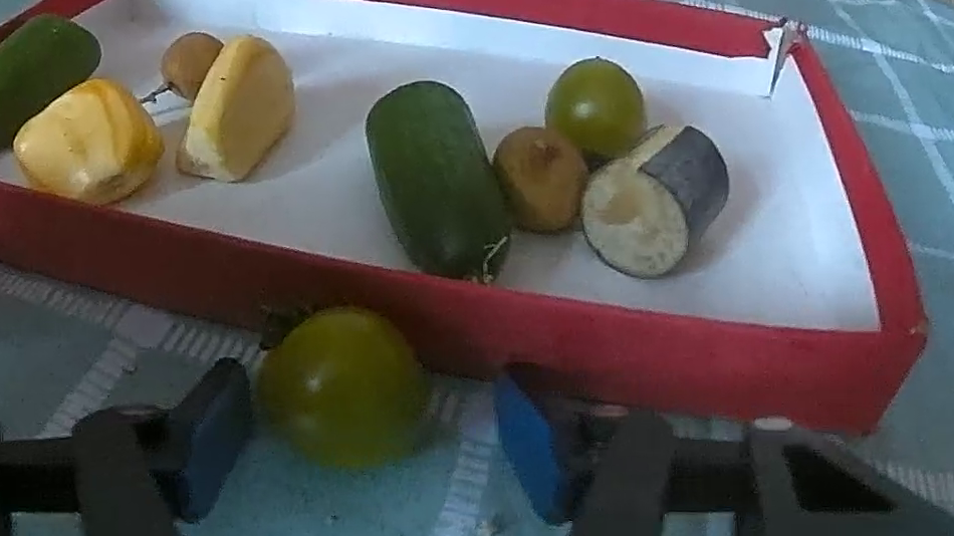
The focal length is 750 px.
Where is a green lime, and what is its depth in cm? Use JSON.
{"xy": [342, 389], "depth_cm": 14.0}
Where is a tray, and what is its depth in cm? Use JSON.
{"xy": [755, 303], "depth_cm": 19.1}
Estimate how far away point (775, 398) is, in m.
0.15
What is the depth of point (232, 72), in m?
0.23
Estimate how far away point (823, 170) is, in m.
0.22
